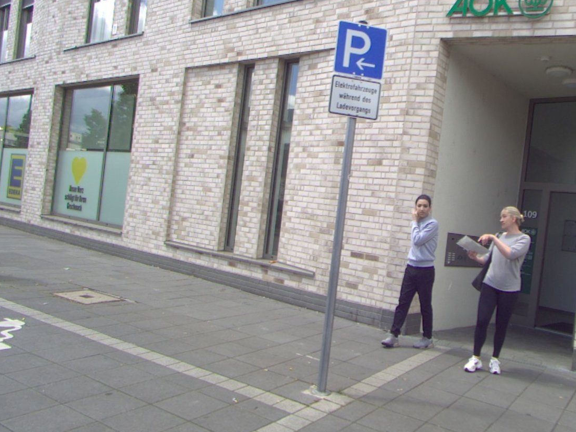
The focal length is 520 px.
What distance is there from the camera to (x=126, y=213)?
11.4 m

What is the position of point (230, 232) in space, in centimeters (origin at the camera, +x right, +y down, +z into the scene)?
(-98, 28, 938)

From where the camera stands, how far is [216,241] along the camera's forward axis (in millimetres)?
9401

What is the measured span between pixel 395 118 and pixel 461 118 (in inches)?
39.8

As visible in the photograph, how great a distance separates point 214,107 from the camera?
9.71 m

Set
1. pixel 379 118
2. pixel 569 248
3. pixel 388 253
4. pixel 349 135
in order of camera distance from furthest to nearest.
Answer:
1. pixel 569 248
2. pixel 349 135
3. pixel 388 253
4. pixel 379 118

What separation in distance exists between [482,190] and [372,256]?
7.14 feet

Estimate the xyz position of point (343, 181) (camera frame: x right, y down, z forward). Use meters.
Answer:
(0.80, -0.48, 7.38)

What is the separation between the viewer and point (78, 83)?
43.8 ft

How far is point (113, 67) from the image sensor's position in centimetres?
1225

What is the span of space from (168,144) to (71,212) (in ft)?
14.8

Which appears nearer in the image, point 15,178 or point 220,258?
point 220,258

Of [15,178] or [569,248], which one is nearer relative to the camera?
[569,248]

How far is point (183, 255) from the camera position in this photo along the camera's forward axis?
9.94 meters

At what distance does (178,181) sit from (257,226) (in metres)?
2.43

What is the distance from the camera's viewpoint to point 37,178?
14.5 meters

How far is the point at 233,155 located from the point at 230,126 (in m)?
0.48

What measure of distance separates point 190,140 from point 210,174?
0.96 metres

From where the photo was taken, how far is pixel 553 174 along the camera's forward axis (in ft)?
35.6

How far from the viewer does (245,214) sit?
29.2 feet

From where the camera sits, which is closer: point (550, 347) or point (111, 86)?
point (550, 347)

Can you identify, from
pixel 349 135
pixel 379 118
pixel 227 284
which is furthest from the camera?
pixel 227 284

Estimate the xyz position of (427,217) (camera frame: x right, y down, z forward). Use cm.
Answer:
(159, 1, 576)
